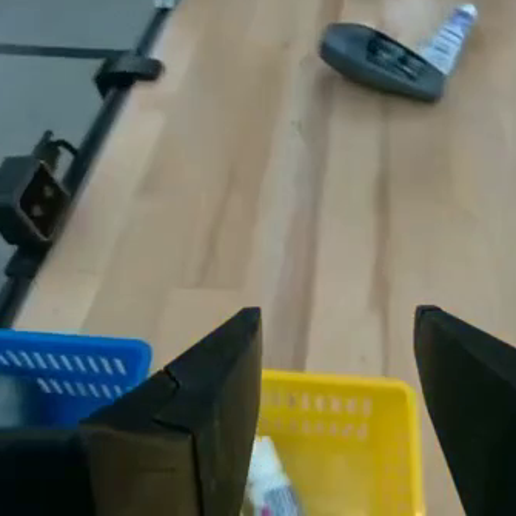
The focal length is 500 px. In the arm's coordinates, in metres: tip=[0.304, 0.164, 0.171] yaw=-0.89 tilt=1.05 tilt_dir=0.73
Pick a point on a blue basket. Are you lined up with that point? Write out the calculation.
Blue basket: pixel (82, 368)
Going straight down, the gripper lands at: (340, 507)
Offset right in the picture ≈ -0.125 m
Offset up in the picture ≈ 0.055 m
Picture right, in the arm's axes = (cos(yaw), sin(yaw)) = (cos(-0.89), sin(-0.89)) = (0.629, -0.777)
Picture up, in the arm's axes = (-sin(yaw), cos(yaw)) = (0.777, 0.629)
Move = offset right * picture right + offset up * picture up = -0.125 * (0.629, -0.777) + 0.055 * (0.777, 0.629) = (-0.036, 0.132) m
Goal = tip + move = (0.304, 0.164) + (-0.036, 0.132) = (0.268, 0.296) m
Length of the move = sqrt((-0.036)^2 + 0.132^2) = 0.137 m
Lined up (within 0.02 m)? 0.137 >= 0.02, so no
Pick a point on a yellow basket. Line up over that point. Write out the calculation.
Yellow basket: pixel (339, 422)
Going straight down, the gripper lands at: (340, 507)
Offset right in the picture ≈ 0.001 m
Offset up in the picture ≈ 0.031 m
Picture right, in the arm's axes = (cos(yaw), sin(yaw)) = (cos(-0.89), sin(-0.89)) = (0.629, -0.777)
Picture up, in the arm's axes = (-sin(yaw), cos(yaw)) = (0.777, 0.629)
Move = offset right * picture right + offset up * picture up = 0.001 * (0.629, -0.777) + 0.031 * (0.777, 0.629) = (0.025, 0.019) m
Goal = tip + move = (0.304, 0.164) + (0.025, 0.019) = (0.329, 0.183) m
Length of the move = sqrt(0.025^2 + 0.019^2) = 0.031 m
Lined up already (within 0.02 m)? 0.031 >= 0.02, so no
